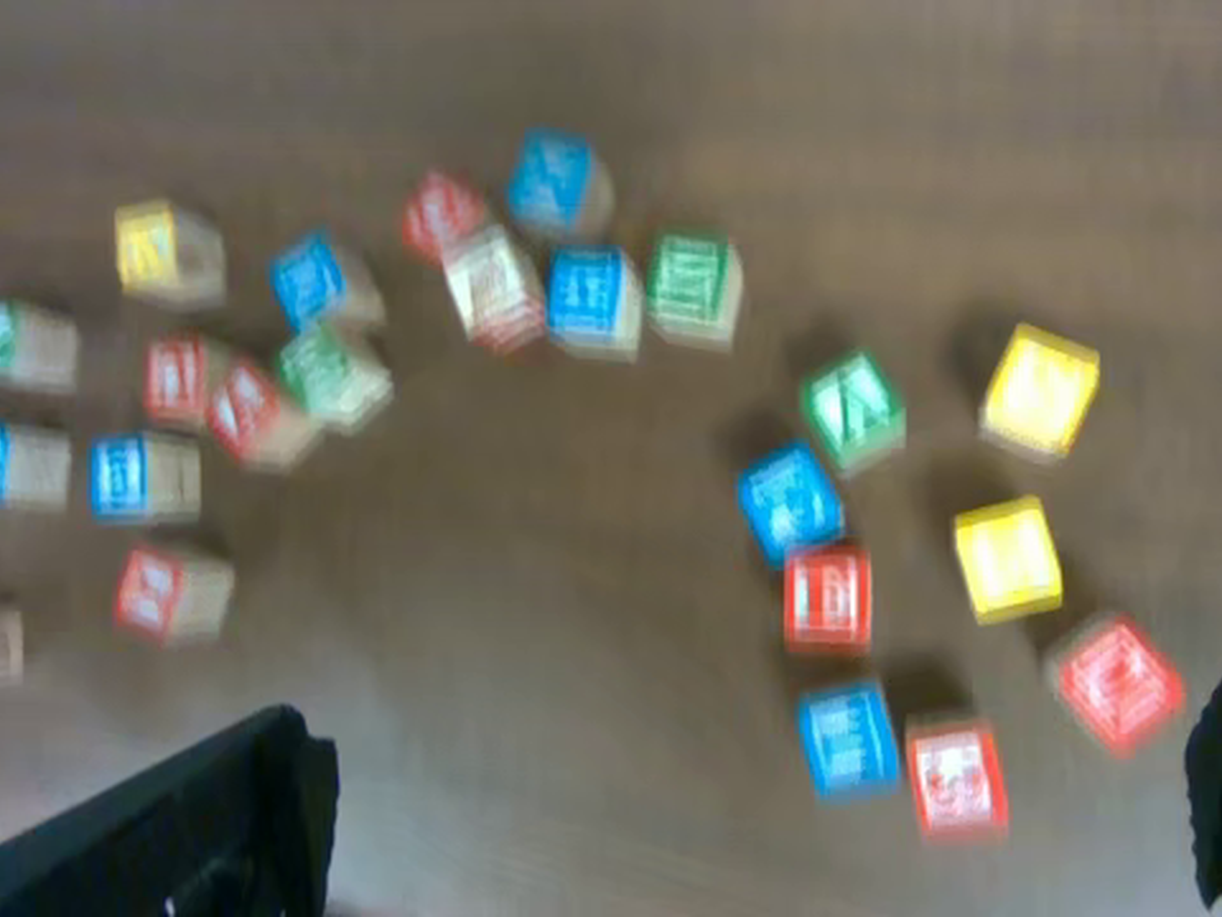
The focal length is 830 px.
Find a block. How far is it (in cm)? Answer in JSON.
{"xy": [1042, 390], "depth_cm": 29.4}
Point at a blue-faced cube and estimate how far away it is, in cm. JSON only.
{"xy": [843, 722], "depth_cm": 29.4}
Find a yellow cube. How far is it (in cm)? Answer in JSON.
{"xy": [1001, 536], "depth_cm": 29.1}
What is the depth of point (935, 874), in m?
0.310
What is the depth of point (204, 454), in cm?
39.7
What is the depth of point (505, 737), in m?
0.351
